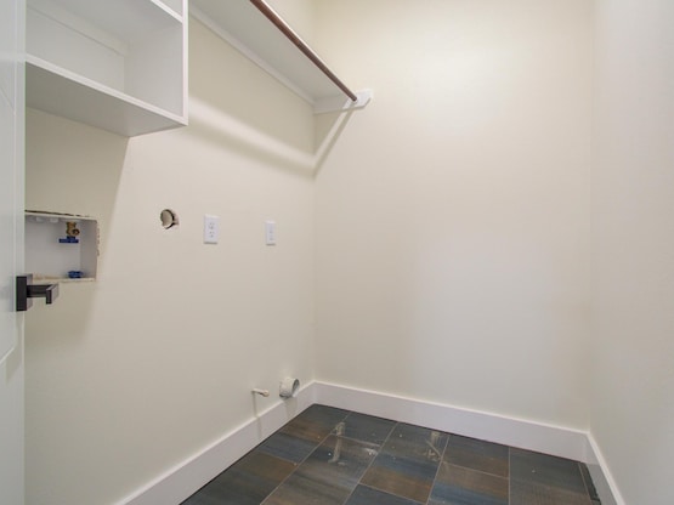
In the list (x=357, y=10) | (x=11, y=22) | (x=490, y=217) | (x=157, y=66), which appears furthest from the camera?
(x=357, y=10)

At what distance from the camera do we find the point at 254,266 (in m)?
1.65

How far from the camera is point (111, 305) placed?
1.10 meters

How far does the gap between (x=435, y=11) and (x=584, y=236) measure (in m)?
1.38

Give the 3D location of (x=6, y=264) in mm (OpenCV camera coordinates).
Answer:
(-529, 19, 570)

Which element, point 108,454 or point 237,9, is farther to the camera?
point 237,9

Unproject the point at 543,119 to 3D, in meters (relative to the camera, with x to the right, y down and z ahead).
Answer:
(0.99, -0.63, 1.52)

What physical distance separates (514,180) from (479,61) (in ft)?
2.09

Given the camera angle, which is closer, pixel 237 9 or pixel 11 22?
pixel 11 22

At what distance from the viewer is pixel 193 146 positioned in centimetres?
134

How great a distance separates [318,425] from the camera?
1.82 meters

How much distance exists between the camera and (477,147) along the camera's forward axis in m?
1.65

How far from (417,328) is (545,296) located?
0.66m

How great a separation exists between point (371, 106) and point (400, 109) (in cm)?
18

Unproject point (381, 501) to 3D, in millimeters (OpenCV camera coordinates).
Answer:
(175, 951, 1259)

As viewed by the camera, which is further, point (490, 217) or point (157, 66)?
point (490, 217)

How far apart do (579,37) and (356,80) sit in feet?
3.67

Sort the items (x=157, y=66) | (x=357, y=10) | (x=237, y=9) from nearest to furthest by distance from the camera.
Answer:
(x=157, y=66) → (x=237, y=9) → (x=357, y=10)

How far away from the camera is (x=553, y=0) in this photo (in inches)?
59.1

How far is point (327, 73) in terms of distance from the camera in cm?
169

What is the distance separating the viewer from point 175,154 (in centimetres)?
128

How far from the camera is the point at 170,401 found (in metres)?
1.27

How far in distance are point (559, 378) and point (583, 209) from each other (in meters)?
0.80
